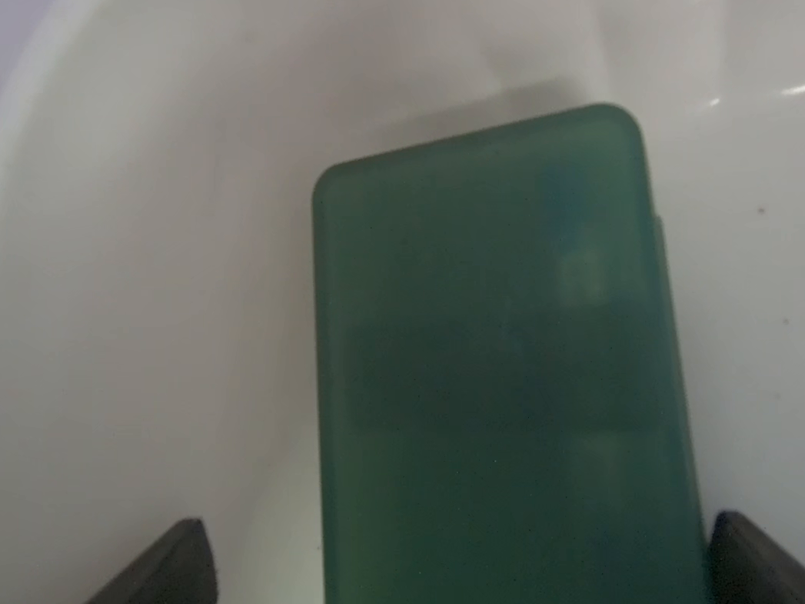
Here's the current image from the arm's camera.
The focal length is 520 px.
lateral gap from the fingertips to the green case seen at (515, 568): right by 0.4 inches
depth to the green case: 3.3 inches
